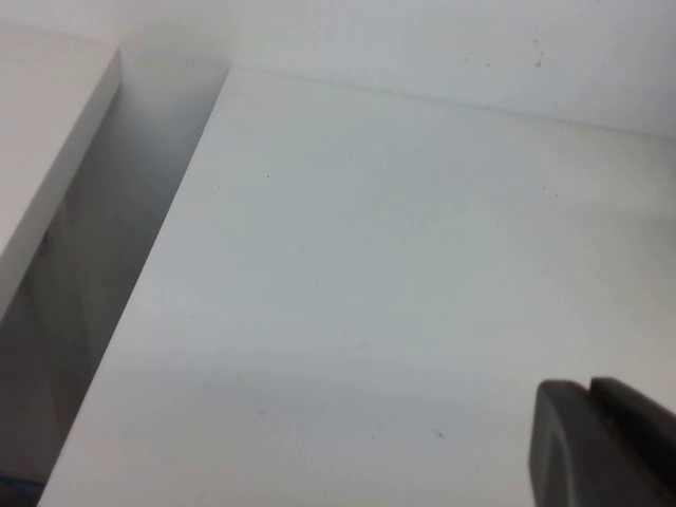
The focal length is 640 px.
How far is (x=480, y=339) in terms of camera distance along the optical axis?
1.188ft

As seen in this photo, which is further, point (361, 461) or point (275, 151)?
point (275, 151)

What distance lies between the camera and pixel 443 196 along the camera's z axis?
0.476 meters

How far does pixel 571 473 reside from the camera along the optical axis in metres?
0.081

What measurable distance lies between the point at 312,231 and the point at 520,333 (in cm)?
14.5

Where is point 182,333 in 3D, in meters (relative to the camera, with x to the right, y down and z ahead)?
(-0.079, 0.037, 0.334)

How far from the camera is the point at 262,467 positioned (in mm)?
280

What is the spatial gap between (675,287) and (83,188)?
1.798 feet

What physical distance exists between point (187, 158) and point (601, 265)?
0.398 m

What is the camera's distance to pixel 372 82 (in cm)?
57.8

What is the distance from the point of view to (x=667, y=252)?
17.91 inches

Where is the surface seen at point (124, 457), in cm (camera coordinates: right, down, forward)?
(-9.0, 8.4, 27.5)

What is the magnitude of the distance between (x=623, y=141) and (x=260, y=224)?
36.8 cm

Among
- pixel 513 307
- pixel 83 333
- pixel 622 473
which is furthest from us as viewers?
pixel 83 333

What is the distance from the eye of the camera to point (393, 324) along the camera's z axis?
1.186ft

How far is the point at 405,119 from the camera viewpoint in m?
0.564

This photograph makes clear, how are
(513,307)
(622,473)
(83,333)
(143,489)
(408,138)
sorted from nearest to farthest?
(622,473), (143,489), (513,307), (408,138), (83,333)

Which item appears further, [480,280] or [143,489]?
[480,280]

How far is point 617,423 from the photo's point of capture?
9.3cm

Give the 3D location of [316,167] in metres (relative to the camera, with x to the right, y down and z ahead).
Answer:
(-0.013, -0.072, 0.481)

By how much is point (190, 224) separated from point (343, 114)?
0.687 feet

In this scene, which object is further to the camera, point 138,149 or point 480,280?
point 138,149

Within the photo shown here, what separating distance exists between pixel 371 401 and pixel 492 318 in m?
0.103
